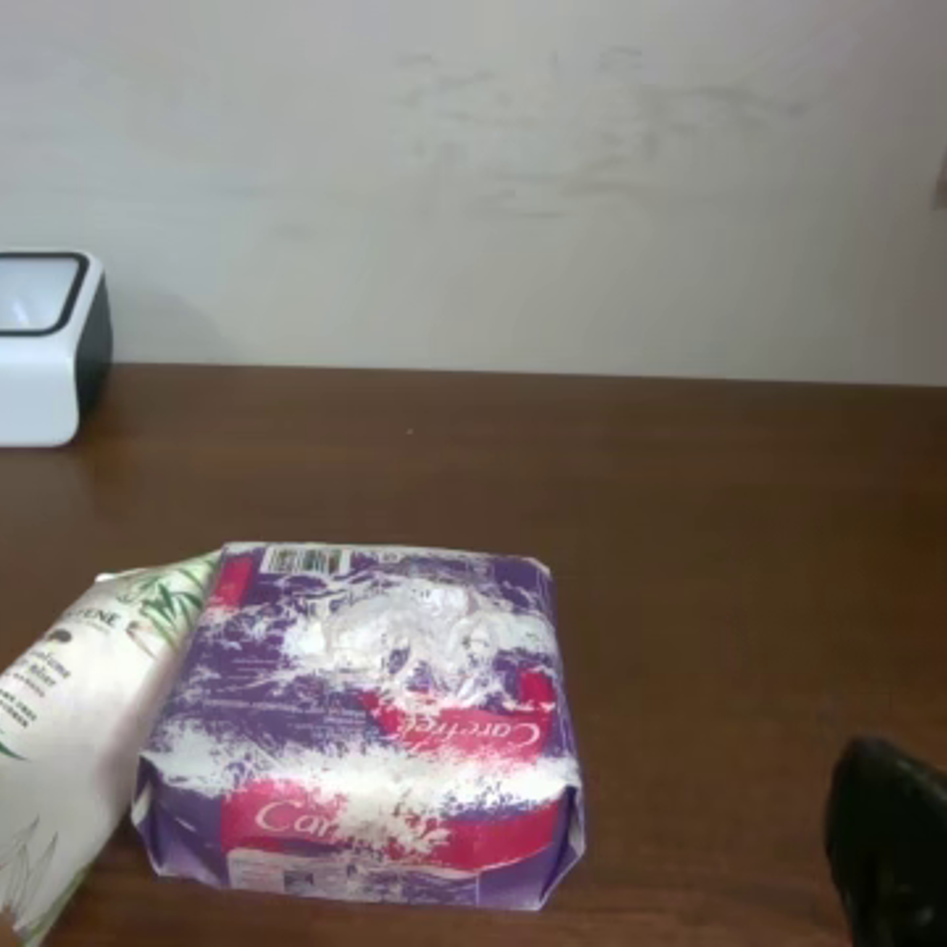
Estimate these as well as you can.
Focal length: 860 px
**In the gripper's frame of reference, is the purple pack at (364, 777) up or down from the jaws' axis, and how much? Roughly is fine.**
Move 11 cm down.

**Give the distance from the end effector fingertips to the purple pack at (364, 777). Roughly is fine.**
Something like 15 cm.

